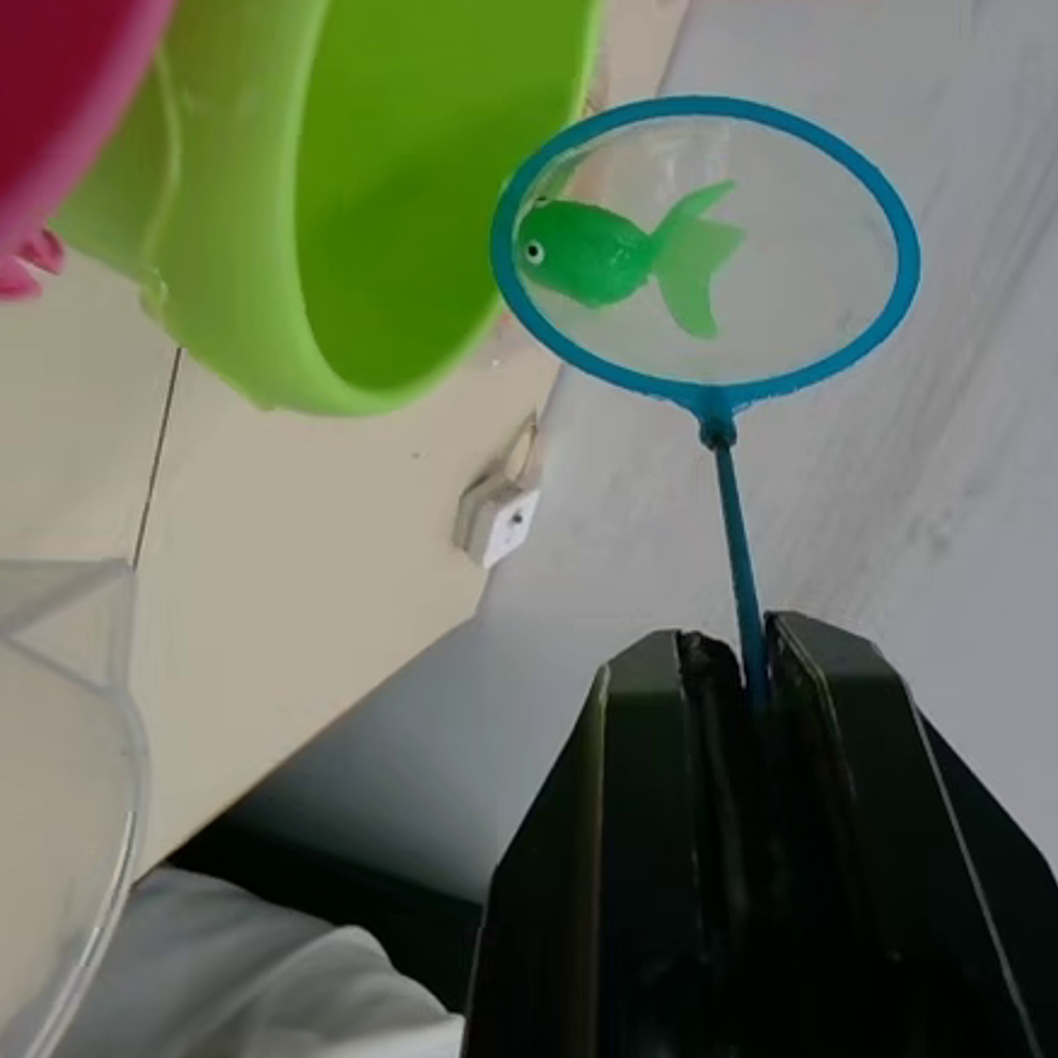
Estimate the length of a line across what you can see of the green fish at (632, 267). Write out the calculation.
Real size ~ 3.7 cm
Endpoints: (529, 279), (726, 258)
Size in pixels = sqrt((726 - 529)**2 + (279 - 258)**2) = 198 px
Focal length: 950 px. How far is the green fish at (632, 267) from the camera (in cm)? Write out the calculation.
Distance from the camera = focal length * real size / size in pixels = 950 * 3.7 / 198 = 17.8 cm
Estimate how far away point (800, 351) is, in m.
0.169
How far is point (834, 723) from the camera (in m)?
0.069
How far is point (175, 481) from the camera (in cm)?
31.7
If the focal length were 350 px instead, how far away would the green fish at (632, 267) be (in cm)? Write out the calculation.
Distance from the camera = focal length * real size / size in pixels = 350 * 3.7 / 198 = 6.5 cm
